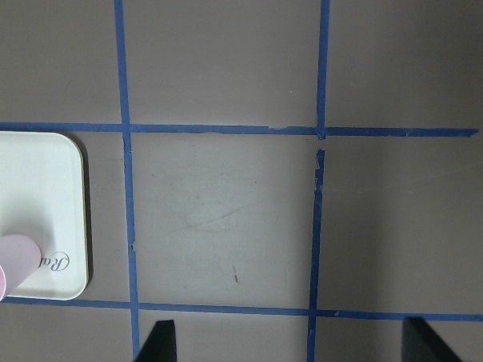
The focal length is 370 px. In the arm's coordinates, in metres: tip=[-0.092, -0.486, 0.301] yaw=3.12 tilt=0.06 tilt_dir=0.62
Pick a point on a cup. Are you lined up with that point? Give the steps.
Cup: at (20, 253)
Where the gripper would land: (280, 202)
Offset right in the image ≈ -0.319 m
Offset up in the image ≈ -0.053 m
Image right, in the arm's axes = (cos(yaw), sin(yaw)) = (cos(3.12), sin(3.12)) = (-1.000, 0.022)
Image up, in the arm's axes = (-sin(yaw), cos(yaw)) = (-0.022, -1.000)
Move = offset right * image right + offset up * image up = -0.319 * (-1.000, 0.022) + (-0.053) * (-0.022, -1.000) = (0.320, 0.046) m
New position = tip + move = (-0.092, -0.486) + (0.320, 0.046) = (0.228, -0.440) m
Distance to move = sqrt(0.320^2 + 0.046^2) = 0.323 m
Lined up (within 0.02 m)? 0.323 >= 0.02, so no
